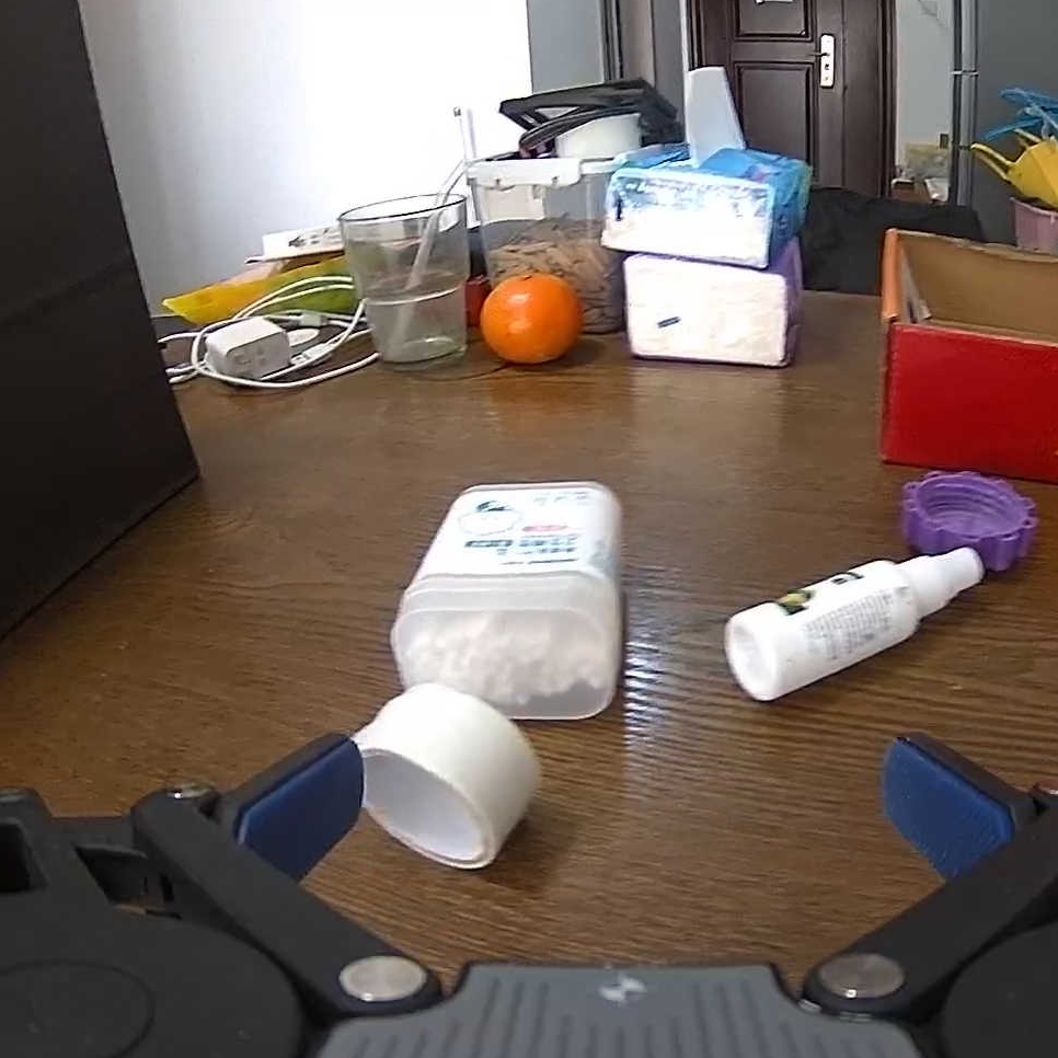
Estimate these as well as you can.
Query: How broad is the cap? (in cm)
Result: 4.3 centimetres.
Query: Give me the range from the camera to the cap. (in cm)
Result: 17.8 centimetres.
